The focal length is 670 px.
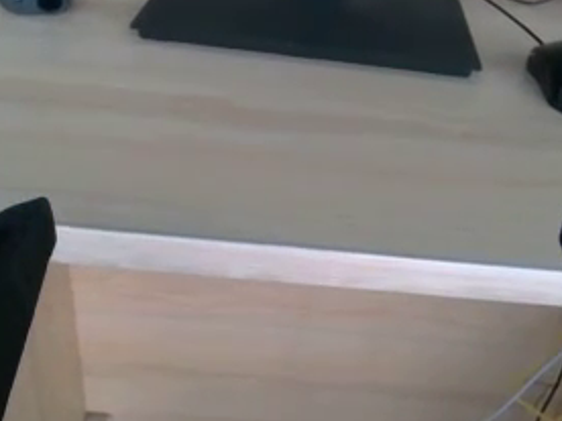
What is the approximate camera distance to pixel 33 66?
0.387m

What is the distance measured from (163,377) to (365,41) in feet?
2.324

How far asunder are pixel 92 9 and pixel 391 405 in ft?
2.566

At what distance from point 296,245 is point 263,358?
0.747 meters

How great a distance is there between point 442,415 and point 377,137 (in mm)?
808

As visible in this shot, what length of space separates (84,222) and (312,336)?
0.721m

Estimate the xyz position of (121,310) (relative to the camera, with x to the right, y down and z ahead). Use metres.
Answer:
(-0.222, 0.142, 0.921)

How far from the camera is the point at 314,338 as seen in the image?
95.4cm

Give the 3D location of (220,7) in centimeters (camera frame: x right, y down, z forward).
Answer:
(-4.1, -14.1, 47.3)

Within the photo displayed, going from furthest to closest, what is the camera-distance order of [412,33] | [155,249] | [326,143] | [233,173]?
1. [412,33]
2. [326,143]
3. [233,173]
4. [155,249]

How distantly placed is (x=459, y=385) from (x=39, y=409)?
0.604 m

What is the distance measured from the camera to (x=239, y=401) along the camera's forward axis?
3.402ft

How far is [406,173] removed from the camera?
12.80 inches

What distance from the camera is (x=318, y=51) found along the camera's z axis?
1.427 feet

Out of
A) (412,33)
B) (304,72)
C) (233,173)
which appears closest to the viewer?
(233,173)

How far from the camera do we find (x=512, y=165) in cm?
34.3

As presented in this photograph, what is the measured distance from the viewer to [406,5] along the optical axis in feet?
1.682

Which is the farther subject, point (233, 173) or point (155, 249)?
point (233, 173)

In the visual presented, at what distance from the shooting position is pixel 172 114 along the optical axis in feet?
1.157

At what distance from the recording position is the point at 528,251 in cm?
27.9

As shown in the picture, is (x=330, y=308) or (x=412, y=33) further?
(x=330, y=308)

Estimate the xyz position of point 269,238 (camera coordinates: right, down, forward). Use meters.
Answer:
(-0.004, 0.012, 0.267)

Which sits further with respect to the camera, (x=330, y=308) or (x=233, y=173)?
(x=330, y=308)
